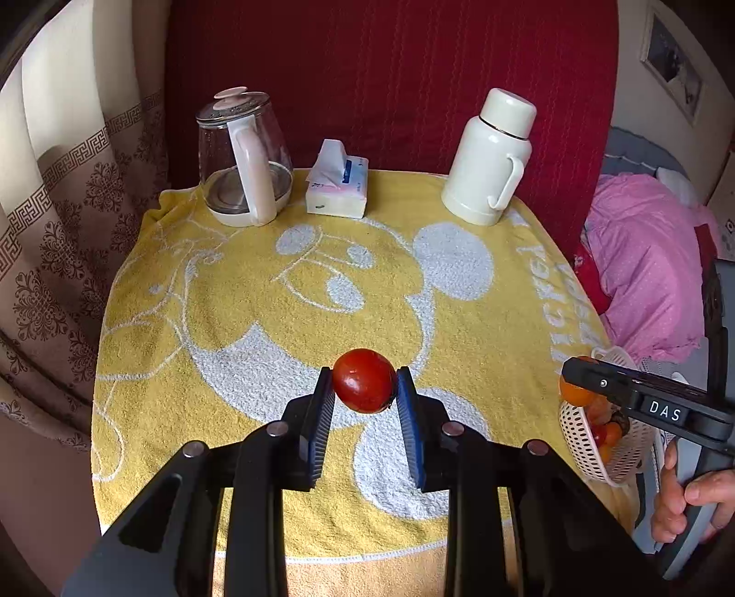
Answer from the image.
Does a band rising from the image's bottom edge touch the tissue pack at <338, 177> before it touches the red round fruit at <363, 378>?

No

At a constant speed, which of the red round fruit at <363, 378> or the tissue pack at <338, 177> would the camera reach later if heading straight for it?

The tissue pack

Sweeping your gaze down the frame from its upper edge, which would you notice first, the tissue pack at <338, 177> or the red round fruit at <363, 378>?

The tissue pack

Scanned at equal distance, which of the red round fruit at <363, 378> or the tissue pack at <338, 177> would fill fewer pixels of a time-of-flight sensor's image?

The red round fruit

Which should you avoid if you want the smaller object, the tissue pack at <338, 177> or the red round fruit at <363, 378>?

The tissue pack

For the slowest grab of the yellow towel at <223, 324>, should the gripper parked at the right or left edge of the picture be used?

Right

